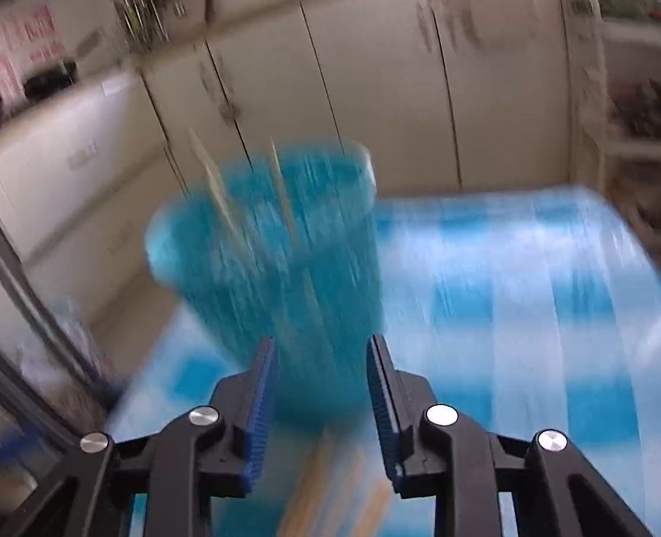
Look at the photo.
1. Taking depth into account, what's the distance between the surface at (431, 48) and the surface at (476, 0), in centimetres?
23.3
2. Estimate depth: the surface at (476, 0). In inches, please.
24.8
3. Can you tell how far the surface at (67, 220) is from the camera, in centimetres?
93.9
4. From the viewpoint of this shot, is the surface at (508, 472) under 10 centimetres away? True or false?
true
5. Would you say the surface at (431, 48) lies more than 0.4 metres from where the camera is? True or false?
true
